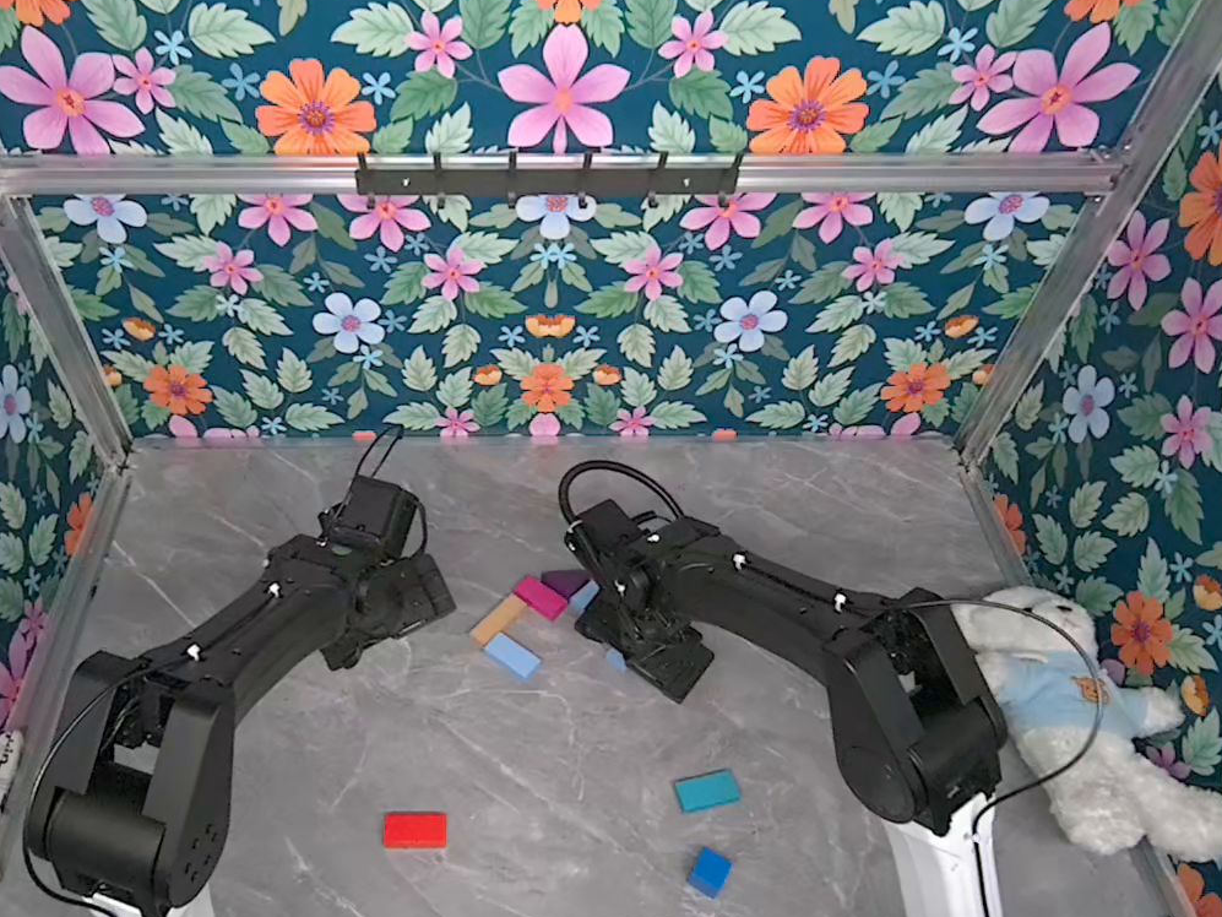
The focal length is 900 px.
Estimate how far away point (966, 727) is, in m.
0.576
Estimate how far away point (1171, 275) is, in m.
0.915
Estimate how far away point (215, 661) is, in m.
0.541
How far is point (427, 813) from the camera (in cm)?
90.3
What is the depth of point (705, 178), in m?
0.935
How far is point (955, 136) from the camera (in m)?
0.937
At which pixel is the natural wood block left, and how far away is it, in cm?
(512, 609), 104.6 cm
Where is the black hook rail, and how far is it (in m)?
(435, 179), 0.931 m
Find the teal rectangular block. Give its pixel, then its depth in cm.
(711, 790), 91.9 cm
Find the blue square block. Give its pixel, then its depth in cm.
(710, 869), 86.0 cm
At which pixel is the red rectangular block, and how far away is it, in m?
(398, 830), 0.903 m
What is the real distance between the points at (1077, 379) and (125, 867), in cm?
111.1
